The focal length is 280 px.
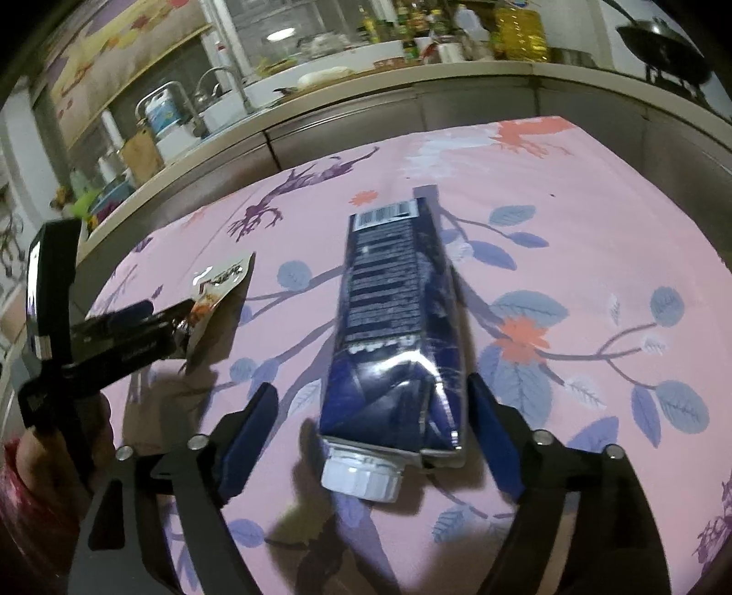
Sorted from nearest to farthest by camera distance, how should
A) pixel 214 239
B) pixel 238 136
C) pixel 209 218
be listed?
1. pixel 214 239
2. pixel 209 218
3. pixel 238 136

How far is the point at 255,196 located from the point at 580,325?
447 millimetres

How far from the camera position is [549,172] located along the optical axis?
20.7 cm

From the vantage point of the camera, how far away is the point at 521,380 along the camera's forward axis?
0.111 meters

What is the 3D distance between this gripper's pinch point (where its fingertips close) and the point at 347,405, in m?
0.045

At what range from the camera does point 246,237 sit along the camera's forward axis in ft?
0.951

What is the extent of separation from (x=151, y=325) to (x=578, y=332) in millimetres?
240

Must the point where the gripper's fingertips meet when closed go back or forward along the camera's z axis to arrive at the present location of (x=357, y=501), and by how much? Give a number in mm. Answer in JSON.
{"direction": "back", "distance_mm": 28}

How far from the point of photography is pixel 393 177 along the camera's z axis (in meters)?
0.274

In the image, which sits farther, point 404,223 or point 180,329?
point 180,329

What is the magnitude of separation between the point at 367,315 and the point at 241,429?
5.9 cm

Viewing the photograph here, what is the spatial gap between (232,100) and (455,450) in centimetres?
125.3

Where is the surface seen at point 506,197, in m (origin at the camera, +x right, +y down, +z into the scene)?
(0.113, -0.094, 0.196)

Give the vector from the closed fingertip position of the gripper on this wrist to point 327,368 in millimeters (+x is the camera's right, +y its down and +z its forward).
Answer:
(-23, -7, 18)

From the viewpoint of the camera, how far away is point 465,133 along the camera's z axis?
332 mm

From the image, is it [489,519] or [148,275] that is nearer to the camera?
[489,519]

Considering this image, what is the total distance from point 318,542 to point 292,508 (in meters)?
0.021

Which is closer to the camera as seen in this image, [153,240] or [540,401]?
[540,401]

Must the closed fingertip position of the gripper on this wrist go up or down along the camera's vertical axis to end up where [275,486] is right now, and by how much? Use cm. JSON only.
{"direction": "down", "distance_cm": 4.8}

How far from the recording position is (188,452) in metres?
0.062

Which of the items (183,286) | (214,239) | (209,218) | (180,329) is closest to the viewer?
(180,329)

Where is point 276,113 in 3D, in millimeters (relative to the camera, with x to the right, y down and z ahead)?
(-209, -459, 502)

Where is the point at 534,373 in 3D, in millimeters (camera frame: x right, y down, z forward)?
(76, 27, 110)

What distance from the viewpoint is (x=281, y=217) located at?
0.963 ft

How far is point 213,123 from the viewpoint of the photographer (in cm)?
81.1

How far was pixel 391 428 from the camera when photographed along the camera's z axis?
3.06 inches

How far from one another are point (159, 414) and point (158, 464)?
152 mm
